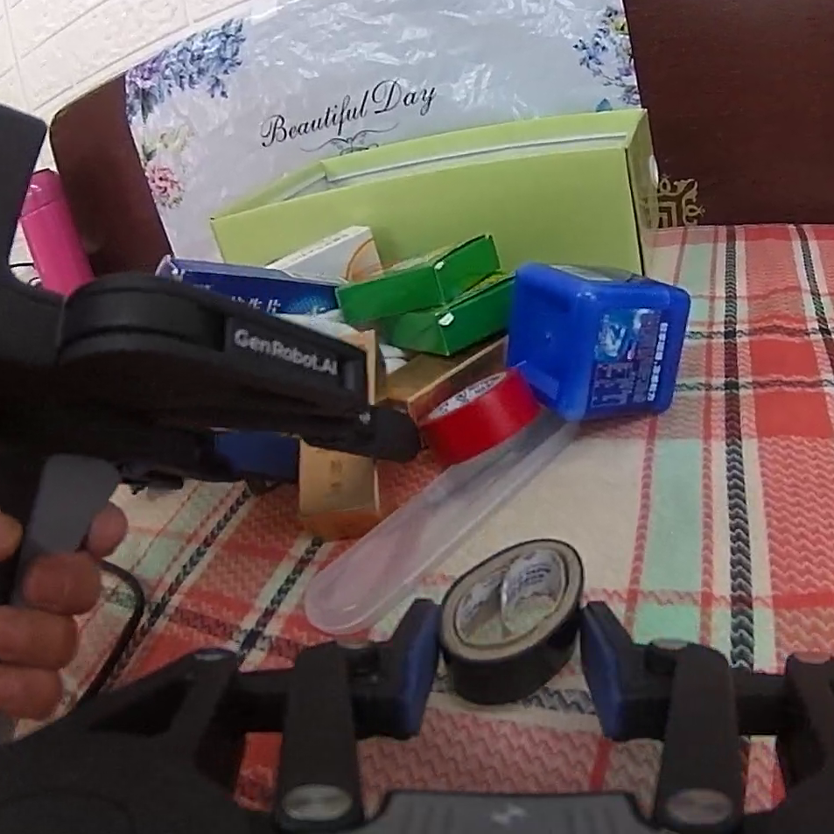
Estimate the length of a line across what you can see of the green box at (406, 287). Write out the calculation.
Real size ~ 8.2 cm
Endpoints: (341, 310), (498, 257)
Size in the image = sqrt((498 - 341)**2 + (310 - 257)**2) = 166 px
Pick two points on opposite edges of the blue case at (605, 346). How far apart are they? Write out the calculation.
Real size ~ 7.3 cm
Endpoints: (509, 335), (680, 355)
Size in the image = sqrt((680 - 509)**2 + (355 - 335)**2) = 172 px
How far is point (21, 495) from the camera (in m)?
0.132
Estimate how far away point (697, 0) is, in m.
0.364
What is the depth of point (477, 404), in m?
0.240
